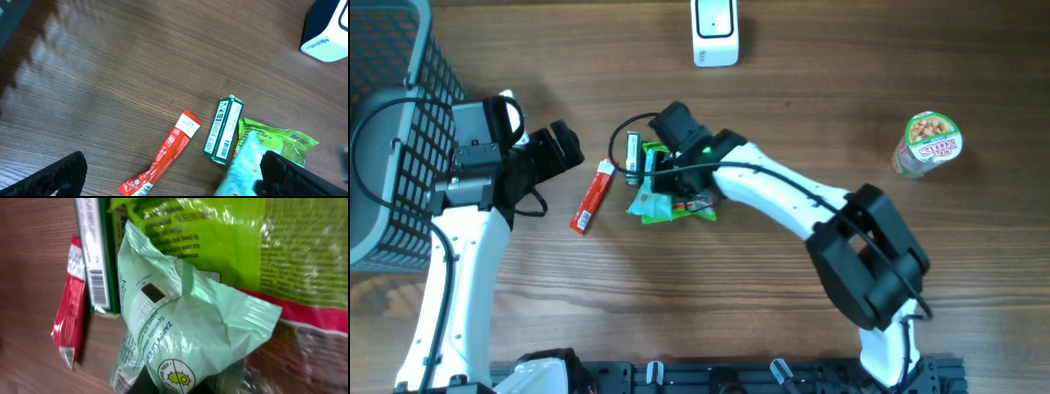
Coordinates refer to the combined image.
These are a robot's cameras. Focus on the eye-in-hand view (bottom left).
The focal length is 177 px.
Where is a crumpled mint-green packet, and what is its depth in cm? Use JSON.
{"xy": [179, 318], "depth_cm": 6.5}
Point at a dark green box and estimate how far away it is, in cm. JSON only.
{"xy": [98, 258], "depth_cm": 11.0}
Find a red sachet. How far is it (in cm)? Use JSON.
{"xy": [69, 312], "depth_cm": 17.0}
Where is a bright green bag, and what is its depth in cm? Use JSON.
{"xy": [228, 247], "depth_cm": 8.0}
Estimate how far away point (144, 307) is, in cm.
7.2
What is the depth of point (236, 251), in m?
0.080
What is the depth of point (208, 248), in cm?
8.4
